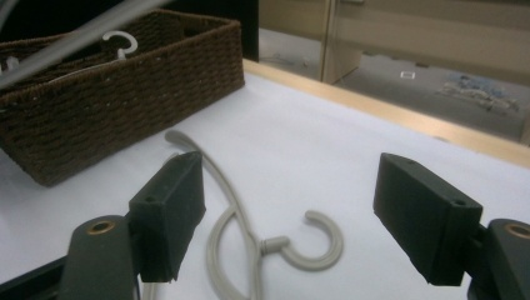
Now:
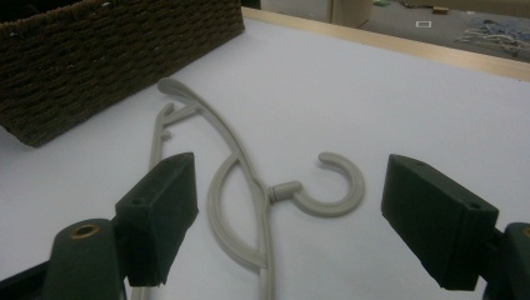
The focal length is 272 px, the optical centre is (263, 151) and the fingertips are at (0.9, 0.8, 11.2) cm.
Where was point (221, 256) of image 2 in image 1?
out of view
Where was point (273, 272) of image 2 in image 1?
out of view
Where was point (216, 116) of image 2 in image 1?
[216, 168]
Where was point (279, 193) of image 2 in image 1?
[269, 246]
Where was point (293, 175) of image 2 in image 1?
[282, 230]
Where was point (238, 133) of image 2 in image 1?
[235, 186]
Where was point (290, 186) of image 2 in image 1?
[279, 241]
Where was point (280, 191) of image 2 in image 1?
[270, 245]
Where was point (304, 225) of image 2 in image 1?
[290, 278]
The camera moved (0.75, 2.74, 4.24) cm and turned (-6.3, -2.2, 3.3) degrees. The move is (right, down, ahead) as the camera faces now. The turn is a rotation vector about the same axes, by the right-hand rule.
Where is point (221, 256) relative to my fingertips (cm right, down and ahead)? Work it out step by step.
Match in image 1: out of view, so can't triangulate
Depth ≈ 20.2 cm
Right of the camera = (x − centre x) × depth / focal length = (221 − 263) × 20.2 / 272 = -3.1 cm
Down from the camera = (y − centre y) × depth / focal length = (256 − 151) × 20.2 / 272 = 7.8 cm
Offset = (right, down, depth) − fingertips = (-3.1, 7.8, 20.2) − (0.9, 0.8, 11.2) = (-4.0, 7.0, 9.0) cm
Between the fingers? no
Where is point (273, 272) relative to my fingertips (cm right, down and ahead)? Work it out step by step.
Match in image 1: out of view, so can't triangulate
Depth ≈ 18.5 cm
Right of the camera = (x − centre x) × depth / focal length = (273 − 263) × 18.5 / 272 = 0.7 cm
Down from the camera = (y − centre y) × depth / focal length = (272 − 151) × 18.5 / 272 = 8.2 cm
Offset = (right, down, depth) − fingertips = (0.7, 8.2, 18.5) − (0.9, 0.8, 11.2) = (-0.2, 7.4, 7.3) cm
Between the fingers? no
